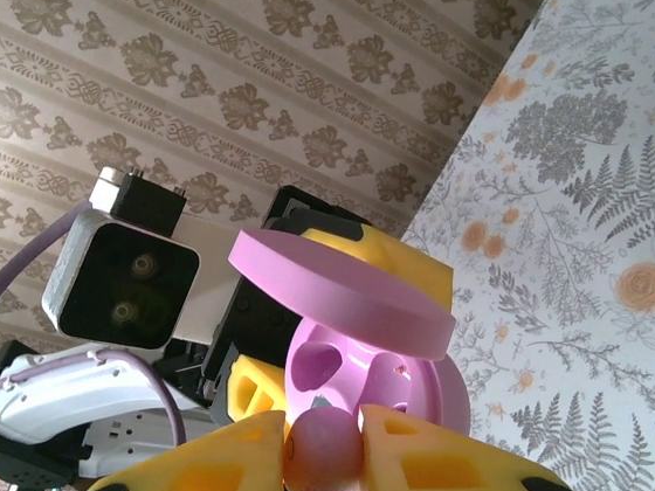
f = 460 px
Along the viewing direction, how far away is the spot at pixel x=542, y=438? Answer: 15.6 inches.
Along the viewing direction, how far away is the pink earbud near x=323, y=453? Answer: 3.1 inches.
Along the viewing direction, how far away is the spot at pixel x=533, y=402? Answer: 16.4 inches.
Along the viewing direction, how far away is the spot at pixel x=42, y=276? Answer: 27.1 inches.
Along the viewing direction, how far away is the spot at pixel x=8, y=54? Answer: 22.1 inches.
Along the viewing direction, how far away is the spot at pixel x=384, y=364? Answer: 4.2 inches.
